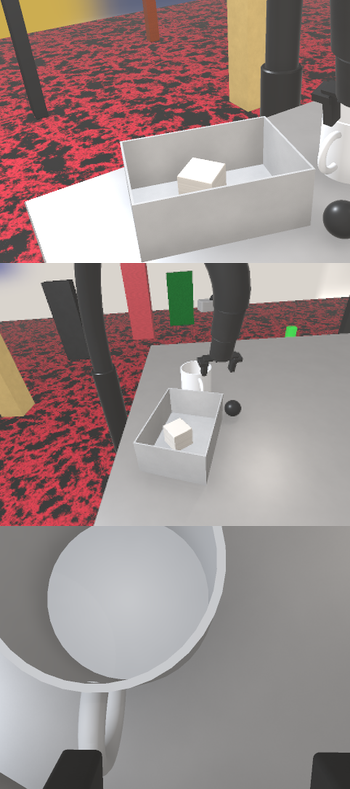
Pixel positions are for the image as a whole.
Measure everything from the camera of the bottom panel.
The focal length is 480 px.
Q: depth of pixel <183, 651>
Give it in m.
A: 0.160 meters
Q: the depth at pixel <337, 674>, in m?
A: 0.244 meters
Q: what is distance between pixel <232, 744> and the mug at <95, 585>
Give it in m.
A: 0.107 meters
Q: Camera-to-mug at <95, 585> range, in m?
A: 0.245 meters
Q: what is distance of pixel <333, 742> to the camera
Give it in m.
A: 0.243 meters
Q: Along the viewing direction, how far away is pixel <251, 682>, in m?
A: 0.245 meters
Q: Estimate how far from the lens pixel <21, 672> is. Give it in m.
A: 0.249 meters
Q: What depth does the camera see pixel <224, 753> at, in m?
A: 0.245 meters
